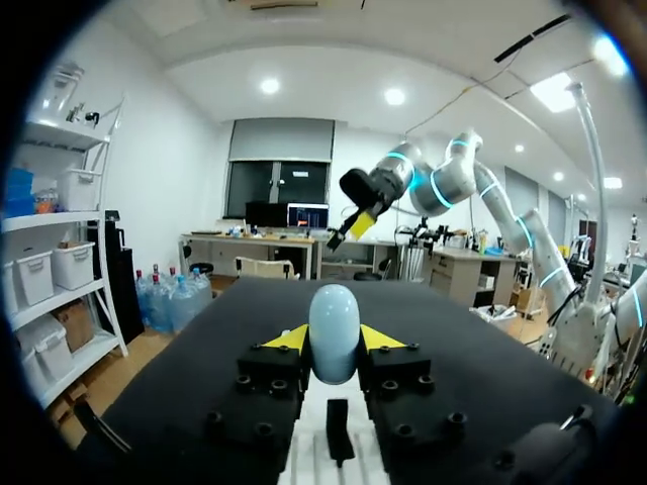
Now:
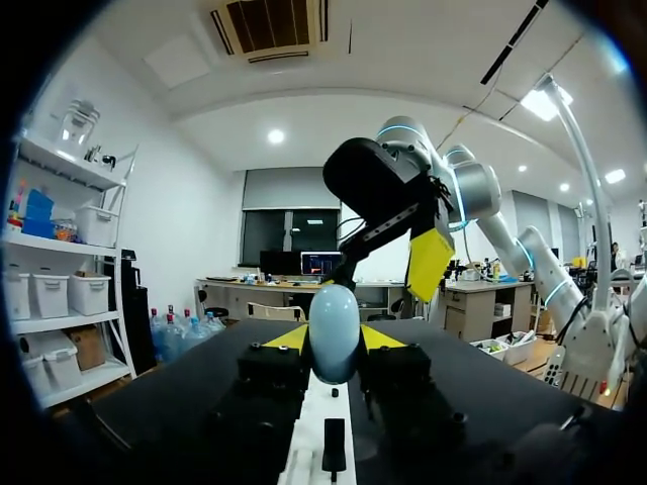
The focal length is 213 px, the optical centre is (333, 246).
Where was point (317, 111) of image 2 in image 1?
[318, 63]
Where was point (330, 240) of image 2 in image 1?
[317, 192]
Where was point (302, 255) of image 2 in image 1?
[289, 207]
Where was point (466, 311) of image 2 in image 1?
[452, 278]
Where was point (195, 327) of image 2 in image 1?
[182, 287]
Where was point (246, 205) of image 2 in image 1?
[232, 156]
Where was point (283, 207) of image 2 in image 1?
[271, 158]
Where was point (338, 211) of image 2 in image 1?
[327, 164]
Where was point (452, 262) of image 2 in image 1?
[441, 227]
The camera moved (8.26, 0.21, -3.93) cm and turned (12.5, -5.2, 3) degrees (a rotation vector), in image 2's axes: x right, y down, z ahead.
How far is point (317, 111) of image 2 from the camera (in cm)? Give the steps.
In image 1: (318, 63)
Lens distortion: too large to triangulate
Depth by eye ≈ 187.5 cm
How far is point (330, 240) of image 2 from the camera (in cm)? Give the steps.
In image 1: (317, 192)
Lens distortion: small
Corrected for the turn = (317, 192) rotated by (-12.5, 5.2, -3) degrees = (335, 240)
Disparity in x = 335 - 330 = 5 px, too small to triangulate
Depth by eye ≈ 318.2 cm
